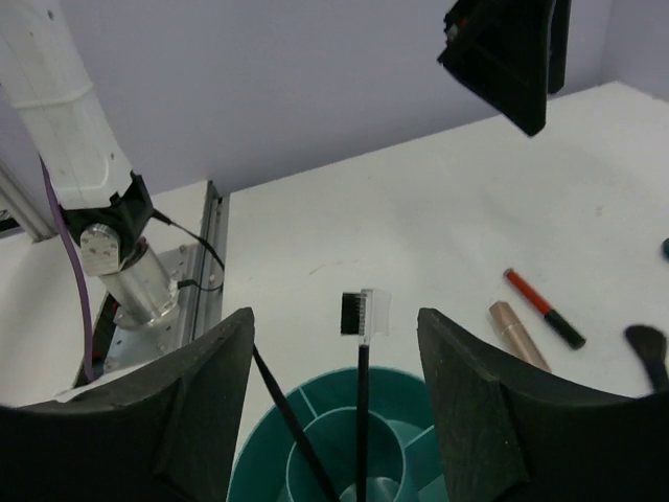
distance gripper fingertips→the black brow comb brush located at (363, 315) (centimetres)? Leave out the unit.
6.3

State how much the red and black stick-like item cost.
Can't tell its price from the photo.

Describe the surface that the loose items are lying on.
They are lying on a plain, pale tabletop.

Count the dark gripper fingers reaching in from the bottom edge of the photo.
There are two dark gripper fingers.

